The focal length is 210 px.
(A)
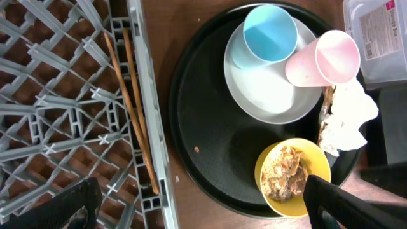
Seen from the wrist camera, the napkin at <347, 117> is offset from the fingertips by 23.1cm to the right.
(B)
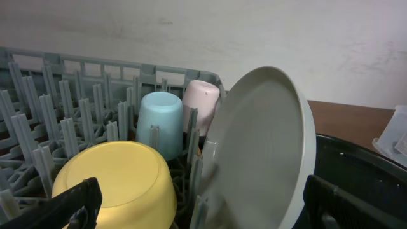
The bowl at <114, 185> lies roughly 11.2cm from the fingertips.
